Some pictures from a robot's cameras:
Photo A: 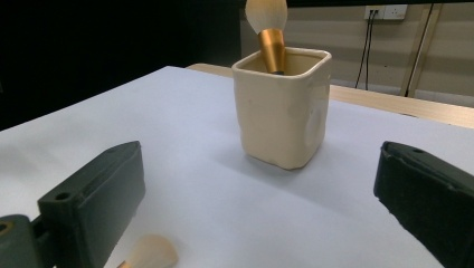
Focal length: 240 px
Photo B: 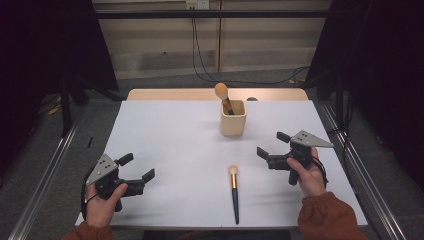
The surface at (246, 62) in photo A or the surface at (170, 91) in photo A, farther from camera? the surface at (170, 91) in photo A
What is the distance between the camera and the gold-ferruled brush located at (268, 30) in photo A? 25.5 centimetres
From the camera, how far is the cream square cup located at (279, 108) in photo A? 22.0 centimetres
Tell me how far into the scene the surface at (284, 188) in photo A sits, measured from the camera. 24.5 centimetres
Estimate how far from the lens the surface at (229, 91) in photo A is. 45.9 centimetres
